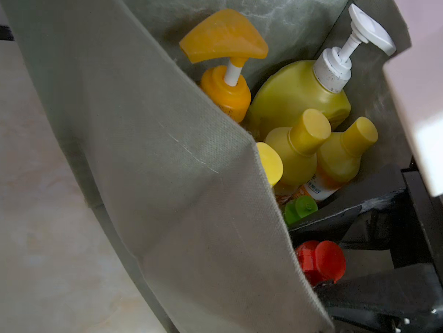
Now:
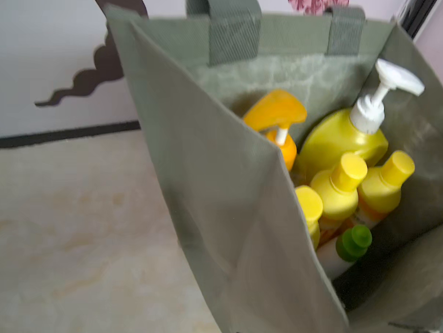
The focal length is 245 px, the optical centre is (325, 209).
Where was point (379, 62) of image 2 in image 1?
[353, 8]
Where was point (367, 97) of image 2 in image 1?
[335, 50]
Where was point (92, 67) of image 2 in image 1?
out of view
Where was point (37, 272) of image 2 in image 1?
out of view
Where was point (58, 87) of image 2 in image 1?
out of view
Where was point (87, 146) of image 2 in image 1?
out of view
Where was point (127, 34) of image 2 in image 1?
out of view
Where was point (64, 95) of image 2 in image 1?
out of view
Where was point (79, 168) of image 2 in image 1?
out of view
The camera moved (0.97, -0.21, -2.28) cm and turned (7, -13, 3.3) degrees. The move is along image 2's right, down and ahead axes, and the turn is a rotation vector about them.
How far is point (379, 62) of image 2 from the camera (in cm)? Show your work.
In image 1: (353, 8)
Lens distortion: small, but non-square pixels can throw off triangulation
Depth by eye: about 23.5 cm
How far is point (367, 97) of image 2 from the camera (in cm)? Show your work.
In image 1: (335, 50)
Lens distortion: small, but non-square pixels can throw off triangulation
Depth by eye: about 26.2 cm
